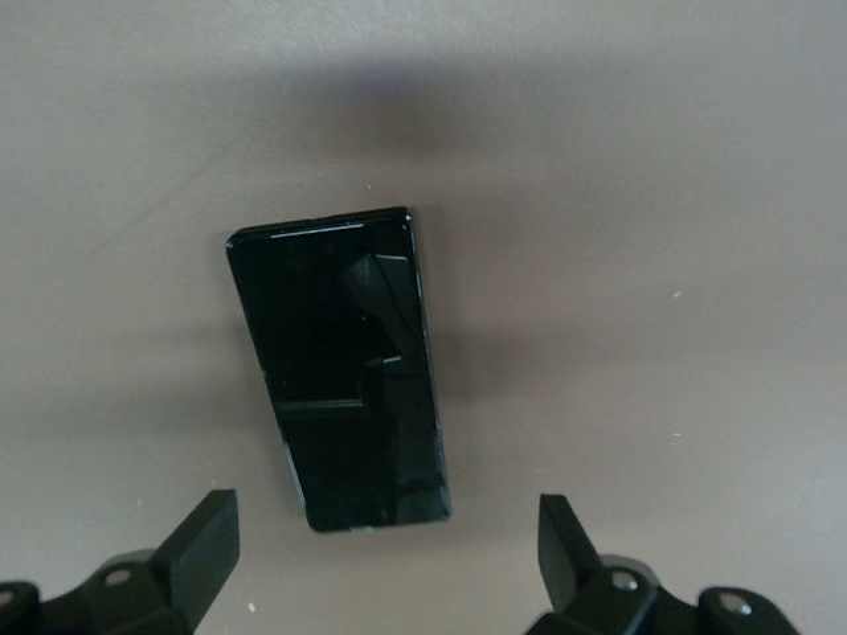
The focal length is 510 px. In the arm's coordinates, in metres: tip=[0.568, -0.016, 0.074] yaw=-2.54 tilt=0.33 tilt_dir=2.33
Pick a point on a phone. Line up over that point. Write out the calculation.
Phone: at (331, 294)
Where the gripper would land: (392, 389)
Error right in the picture ≈ -0.023 m
Error up in the picture ≈ 0.046 m
Picture right, in the arm's axes = (cos(yaw), sin(yaw)) = (cos(-2.54), sin(-2.54)) = (-0.824, -0.566)
Picture up, in the arm's axes = (-sin(yaw), cos(yaw)) = (0.566, -0.824)
Move = error right · picture right + error up · picture up = -0.023 · (-0.824, -0.566) + 0.046 · (0.566, -0.824) = (0.045, -0.025) m
New position = tip + move = (0.568, -0.016) + (0.045, -0.025) = (0.613, -0.041) m
Distance to move = √(0.045² + (-0.025)²) = 0.051 m
Lined up already (within 0.02 m)? 0.051 ≥ 0.02, so no
